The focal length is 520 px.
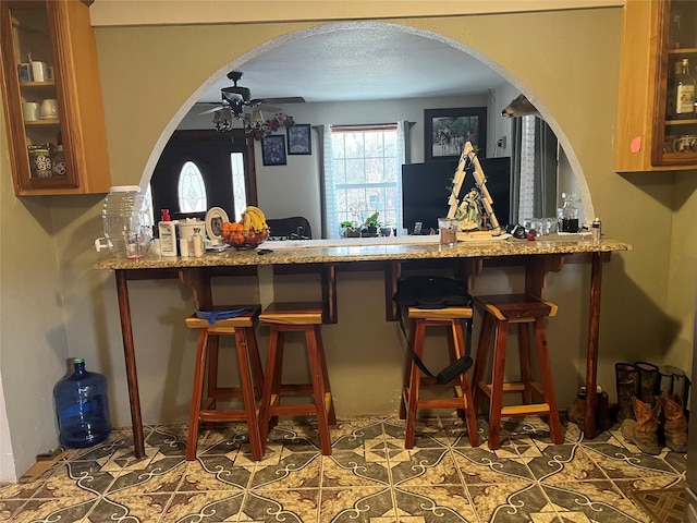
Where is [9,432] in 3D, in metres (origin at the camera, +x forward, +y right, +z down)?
(2.12, -1.40, 0.70)

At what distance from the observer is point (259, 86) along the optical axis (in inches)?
214

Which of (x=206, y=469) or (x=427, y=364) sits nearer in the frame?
(x=206, y=469)

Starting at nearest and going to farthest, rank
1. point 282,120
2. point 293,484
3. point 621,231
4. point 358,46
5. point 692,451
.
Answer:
point 692,451 < point 293,484 < point 621,231 < point 358,46 < point 282,120

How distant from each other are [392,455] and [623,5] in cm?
223

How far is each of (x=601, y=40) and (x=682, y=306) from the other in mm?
1292

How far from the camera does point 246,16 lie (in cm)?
229

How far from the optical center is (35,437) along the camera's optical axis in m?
2.27

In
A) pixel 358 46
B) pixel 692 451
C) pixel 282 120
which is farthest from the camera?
pixel 282 120

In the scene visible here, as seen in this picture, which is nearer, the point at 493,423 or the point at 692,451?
the point at 692,451

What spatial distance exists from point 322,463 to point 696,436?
1.39 m

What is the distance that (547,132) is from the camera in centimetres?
411

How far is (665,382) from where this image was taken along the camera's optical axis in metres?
2.39

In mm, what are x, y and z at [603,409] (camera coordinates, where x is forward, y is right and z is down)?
(2436, 1205, 696)

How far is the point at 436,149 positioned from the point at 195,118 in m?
3.05

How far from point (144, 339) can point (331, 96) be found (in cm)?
439

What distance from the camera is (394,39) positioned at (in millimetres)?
3695

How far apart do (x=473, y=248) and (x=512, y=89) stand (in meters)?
3.88

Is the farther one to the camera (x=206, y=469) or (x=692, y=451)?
(x=206, y=469)

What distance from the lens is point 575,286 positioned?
8.36 feet

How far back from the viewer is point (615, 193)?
2.43m

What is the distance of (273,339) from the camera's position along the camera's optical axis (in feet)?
7.38

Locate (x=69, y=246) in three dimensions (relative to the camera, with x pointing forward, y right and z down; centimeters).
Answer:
(245, -133, -7)
